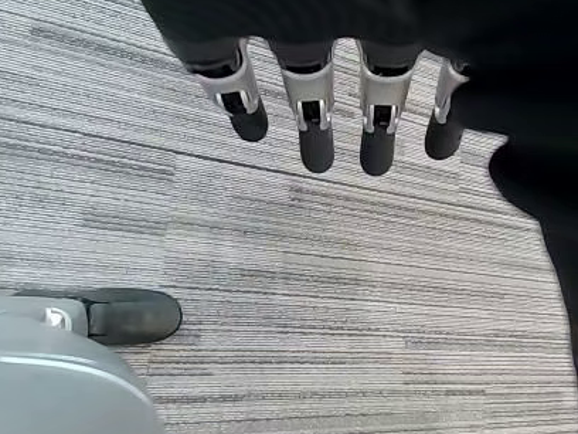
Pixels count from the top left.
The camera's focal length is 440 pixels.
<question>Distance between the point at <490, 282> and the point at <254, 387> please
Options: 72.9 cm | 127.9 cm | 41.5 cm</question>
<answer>41.5 cm</answer>
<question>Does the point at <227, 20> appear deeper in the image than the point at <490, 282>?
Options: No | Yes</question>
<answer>No</answer>
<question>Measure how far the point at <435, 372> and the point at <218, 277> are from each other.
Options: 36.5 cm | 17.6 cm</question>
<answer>36.5 cm</answer>
